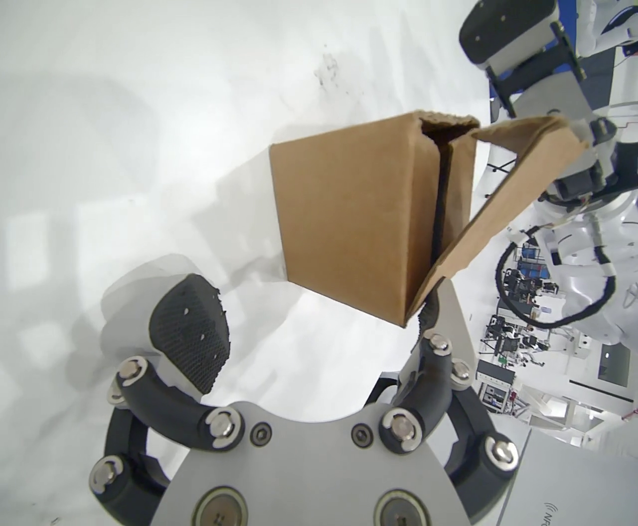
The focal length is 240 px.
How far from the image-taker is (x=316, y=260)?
125 millimetres

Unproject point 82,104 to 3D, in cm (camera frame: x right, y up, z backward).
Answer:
(-7.6, 5.5, -7.2)

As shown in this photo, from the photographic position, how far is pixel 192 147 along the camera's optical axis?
9.9cm

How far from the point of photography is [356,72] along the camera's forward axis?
158mm

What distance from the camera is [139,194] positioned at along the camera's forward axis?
90mm

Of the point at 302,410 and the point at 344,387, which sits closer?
the point at 302,410

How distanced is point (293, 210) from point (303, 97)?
6.8 centimetres

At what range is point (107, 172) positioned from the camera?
8.1cm

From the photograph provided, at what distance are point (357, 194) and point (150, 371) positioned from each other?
0.094m

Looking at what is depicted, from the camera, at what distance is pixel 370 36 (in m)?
0.161

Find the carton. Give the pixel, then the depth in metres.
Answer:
[344,224], 0.105 metres

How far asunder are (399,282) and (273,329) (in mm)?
87

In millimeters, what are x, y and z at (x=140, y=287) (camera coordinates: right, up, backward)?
(-70, -8, -96)

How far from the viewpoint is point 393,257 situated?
0.312 ft

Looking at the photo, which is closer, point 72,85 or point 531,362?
point 72,85

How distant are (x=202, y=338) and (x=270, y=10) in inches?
6.21

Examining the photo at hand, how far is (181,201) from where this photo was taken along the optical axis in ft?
0.330

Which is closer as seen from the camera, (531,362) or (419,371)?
(419,371)
